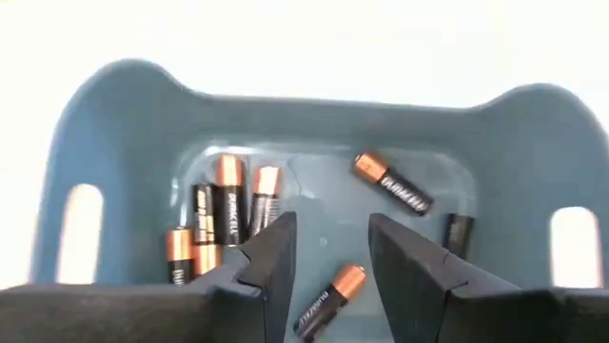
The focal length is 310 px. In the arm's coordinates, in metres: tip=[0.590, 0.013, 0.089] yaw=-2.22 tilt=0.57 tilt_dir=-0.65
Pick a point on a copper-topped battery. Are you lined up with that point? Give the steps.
Copper-topped battery: at (229, 172)
Where the gripper would land: (325, 235)
Offset right in the image ~ -0.053 m
Offset up in the image ~ 0.034 m
Image right, in the arm's axes = (cos(yaw), sin(yaw)) = (cos(-2.22), sin(-2.22)) = (-0.605, -0.797)
Image up, in the arm's axes = (-sin(yaw), cos(yaw)) = (0.797, -0.605)
Move = offset right * image right + offset up * image up = -0.053 * (-0.605, -0.797) + 0.034 * (0.797, -0.605) = (0.059, 0.022) m
New position = tip + move = (0.590, 0.013) + (0.059, 0.022) = (0.649, 0.035) m
Distance to move = sqrt(0.059**2 + 0.022**2) = 0.063 m
Lined up (within 0.02 m)? 0.063 >= 0.02, so no
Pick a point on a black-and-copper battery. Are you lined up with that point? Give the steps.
Black-and-copper battery: at (345, 286)
Where the gripper would land: (325, 235)
Offset right in the image ~ 0.011 m
Offset up in the image ~ -0.027 m
Image right, in the arm's axes = (cos(yaw), sin(yaw)) = (cos(-2.22), sin(-2.22)) = (-0.605, -0.797)
Image up, in the arm's axes = (-sin(yaw), cos(yaw)) = (0.797, -0.605)
Move = offset right * image right + offset up * image up = 0.011 * (-0.605, -0.797) + (-0.027) * (0.797, -0.605) = (-0.028, 0.008) m
New position = tip + move = (0.590, 0.013) + (-0.028, 0.008) = (0.562, 0.021) m
Distance to move = sqrt((-0.028)**2 + 0.008**2) = 0.029 m
Lined up (within 0.02 m)? 0.029 >= 0.02, so no
